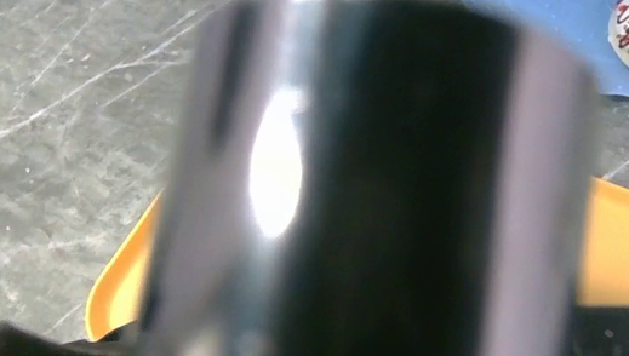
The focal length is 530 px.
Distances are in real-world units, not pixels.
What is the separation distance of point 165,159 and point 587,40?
1.012 ft

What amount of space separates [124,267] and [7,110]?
188 millimetres

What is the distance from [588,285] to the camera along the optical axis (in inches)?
11.09

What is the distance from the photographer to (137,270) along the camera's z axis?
34.8 cm

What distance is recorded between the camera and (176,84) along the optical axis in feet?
1.363

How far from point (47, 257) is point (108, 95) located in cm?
12.9

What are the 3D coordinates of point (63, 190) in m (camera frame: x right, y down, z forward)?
(-0.176, 0.009, 0.395)

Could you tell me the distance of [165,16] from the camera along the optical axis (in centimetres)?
45.0

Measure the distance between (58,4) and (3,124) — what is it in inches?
4.81

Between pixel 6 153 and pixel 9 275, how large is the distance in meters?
0.100

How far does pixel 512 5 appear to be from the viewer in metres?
0.371

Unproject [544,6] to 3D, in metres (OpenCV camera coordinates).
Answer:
(0.168, -0.126, 0.365)

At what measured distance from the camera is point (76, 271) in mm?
364

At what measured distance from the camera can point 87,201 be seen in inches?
15.21

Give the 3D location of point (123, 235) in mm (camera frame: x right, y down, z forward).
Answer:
(-126, 38, 368)

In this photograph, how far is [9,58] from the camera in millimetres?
466

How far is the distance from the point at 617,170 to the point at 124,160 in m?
0.335

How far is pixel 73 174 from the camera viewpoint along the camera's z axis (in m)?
0.399
